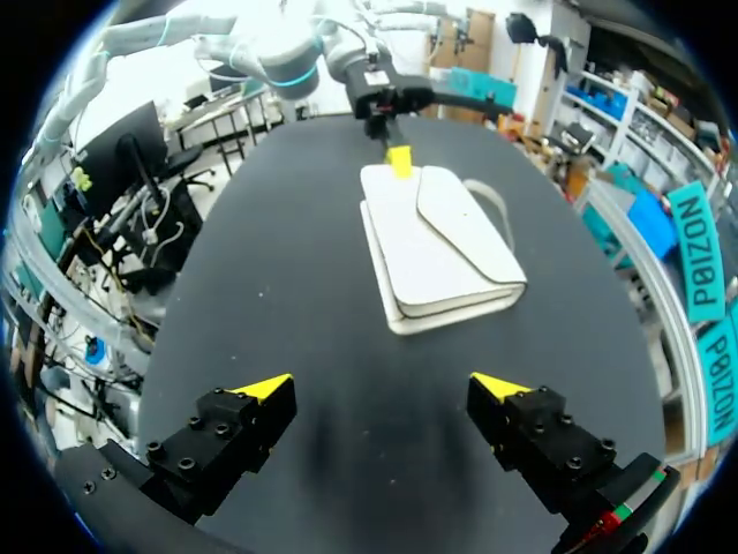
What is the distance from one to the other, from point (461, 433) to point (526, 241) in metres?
0.267

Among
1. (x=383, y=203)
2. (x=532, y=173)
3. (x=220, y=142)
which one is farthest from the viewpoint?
(x=220, y=142)

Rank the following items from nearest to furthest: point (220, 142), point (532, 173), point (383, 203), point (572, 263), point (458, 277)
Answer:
point (458, 277)
point (383, 203)
point (572, 263)
point (532, 173)
point (220, 142)

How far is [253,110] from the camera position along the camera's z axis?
1.988m

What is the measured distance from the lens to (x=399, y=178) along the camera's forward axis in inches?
10.87

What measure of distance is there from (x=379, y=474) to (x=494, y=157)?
1.984ft

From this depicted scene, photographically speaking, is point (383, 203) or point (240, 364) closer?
point (240, 364)

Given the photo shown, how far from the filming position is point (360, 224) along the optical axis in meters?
0.301

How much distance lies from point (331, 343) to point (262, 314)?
0.261 feet

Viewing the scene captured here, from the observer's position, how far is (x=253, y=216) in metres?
0.315

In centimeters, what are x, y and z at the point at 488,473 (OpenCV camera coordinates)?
(8.9, 15.4, 14.5)

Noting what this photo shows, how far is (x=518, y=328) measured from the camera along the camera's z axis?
0.224 meters

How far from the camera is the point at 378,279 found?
0.814 feet

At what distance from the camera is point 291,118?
5.149 ft

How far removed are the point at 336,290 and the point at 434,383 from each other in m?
0.130

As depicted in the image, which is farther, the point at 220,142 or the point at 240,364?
the point at 220,142

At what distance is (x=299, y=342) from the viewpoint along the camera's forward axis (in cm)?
21.1

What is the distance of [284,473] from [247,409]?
0.132m

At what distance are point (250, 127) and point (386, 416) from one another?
99.98 inches

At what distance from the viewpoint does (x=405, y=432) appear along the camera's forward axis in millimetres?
169

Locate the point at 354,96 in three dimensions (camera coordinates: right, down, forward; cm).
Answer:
(-3.5, -25.2, 24.9)

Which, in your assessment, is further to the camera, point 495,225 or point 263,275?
point 495,225

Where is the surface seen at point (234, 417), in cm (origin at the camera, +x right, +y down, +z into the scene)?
(-4.8, 4.2, 6.1)
